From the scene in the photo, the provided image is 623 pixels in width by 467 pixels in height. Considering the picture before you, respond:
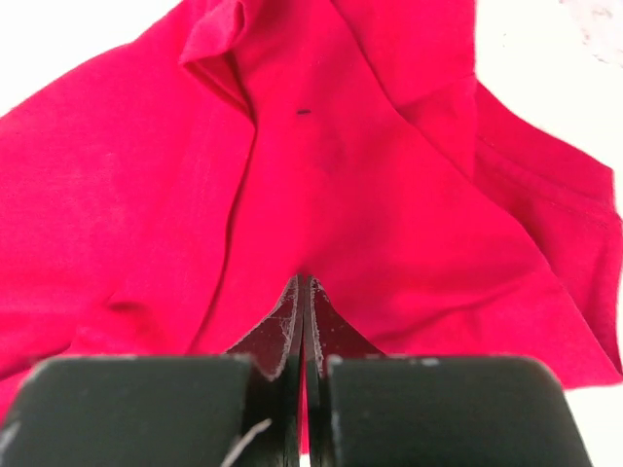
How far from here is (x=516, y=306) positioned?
142 millimetres

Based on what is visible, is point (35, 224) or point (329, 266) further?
point (35, 224)

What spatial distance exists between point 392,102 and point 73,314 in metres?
0.175

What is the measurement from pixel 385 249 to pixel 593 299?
8.4 centimetres

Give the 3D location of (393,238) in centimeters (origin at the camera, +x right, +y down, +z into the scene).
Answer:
(3.3, 0.2, 14.8)

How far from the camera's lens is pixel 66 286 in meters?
0.183

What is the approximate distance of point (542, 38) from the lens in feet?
0.471

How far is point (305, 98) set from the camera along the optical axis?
0.469 ft

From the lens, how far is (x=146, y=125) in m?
0.168

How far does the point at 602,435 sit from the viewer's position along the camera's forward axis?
0.165m

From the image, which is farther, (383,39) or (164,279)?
(164,279)

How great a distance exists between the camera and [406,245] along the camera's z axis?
0.483 ft

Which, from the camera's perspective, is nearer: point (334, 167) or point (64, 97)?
point (334, 167)

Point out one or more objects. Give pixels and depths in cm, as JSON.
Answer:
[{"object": "shirt", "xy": [370, 175], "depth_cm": 14.6}]

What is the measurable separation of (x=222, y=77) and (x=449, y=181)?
0.094m

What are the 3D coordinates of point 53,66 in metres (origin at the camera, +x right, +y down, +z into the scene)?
(-0.120, -0.079, 0.176)

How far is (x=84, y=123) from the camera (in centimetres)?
17.3

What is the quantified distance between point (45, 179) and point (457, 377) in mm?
207
